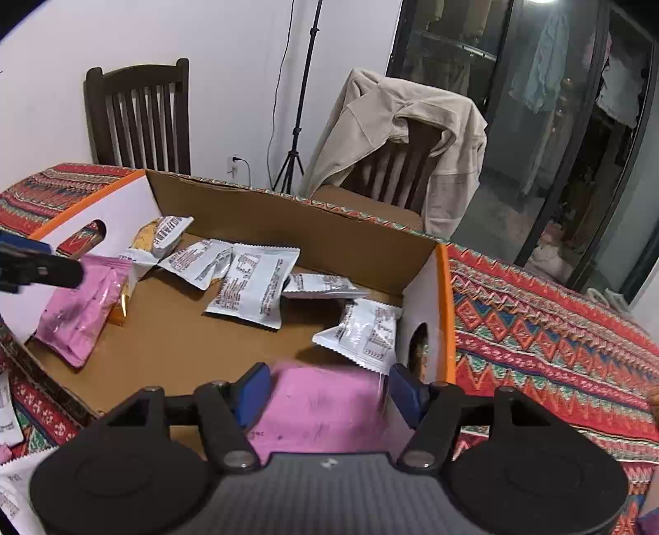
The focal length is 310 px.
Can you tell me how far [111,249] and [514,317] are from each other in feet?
1.41

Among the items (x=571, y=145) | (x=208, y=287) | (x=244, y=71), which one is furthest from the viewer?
(x=571, y=145)

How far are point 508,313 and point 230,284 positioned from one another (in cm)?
28.4

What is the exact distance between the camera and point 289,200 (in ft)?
0.83

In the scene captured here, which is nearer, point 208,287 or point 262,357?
point 262,357

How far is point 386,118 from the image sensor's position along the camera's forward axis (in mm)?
827

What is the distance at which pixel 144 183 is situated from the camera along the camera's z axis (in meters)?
0.27

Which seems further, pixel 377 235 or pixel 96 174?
pixel 96 174

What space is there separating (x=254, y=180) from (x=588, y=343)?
1560 millimetres

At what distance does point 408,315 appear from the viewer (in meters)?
0.24

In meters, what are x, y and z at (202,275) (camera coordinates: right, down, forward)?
(-0.106, -0.018, 0.237)

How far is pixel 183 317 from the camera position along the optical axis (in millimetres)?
219

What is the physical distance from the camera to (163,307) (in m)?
0.22

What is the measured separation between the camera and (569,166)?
1.24m

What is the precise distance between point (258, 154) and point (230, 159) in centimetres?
21.0

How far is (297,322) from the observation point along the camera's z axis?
235mm

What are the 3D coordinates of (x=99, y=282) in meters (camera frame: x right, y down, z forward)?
(-0.179, -0.011, 0.188)

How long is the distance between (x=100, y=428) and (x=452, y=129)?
1.00 meters

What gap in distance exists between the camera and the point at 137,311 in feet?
0.70

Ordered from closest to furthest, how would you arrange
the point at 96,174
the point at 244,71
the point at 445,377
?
the point at 445,377, the point at 96,174, the point at 244,71

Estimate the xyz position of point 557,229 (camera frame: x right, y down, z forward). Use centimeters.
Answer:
(235.3, -71.1, 248.3)

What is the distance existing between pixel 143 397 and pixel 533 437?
106 millimetres

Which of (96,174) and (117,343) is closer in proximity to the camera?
(117,343)
